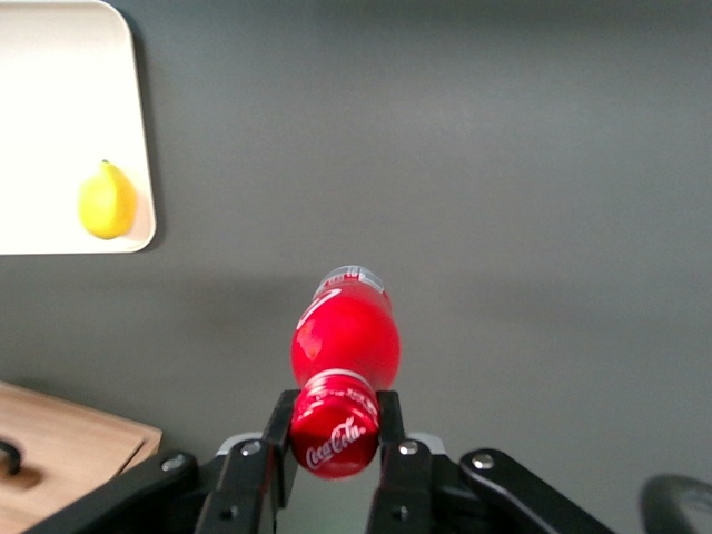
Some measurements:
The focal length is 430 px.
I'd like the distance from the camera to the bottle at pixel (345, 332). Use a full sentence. The bottle at pixel (345, 332) lies at roughly 6.7 inches from the camera.
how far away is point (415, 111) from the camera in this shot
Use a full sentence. In camera coordinates, point (415, 111) has a depth of 19.1 inches.
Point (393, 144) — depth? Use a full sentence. Point (393, 144) has a depth from the camera of 19.3 inches.
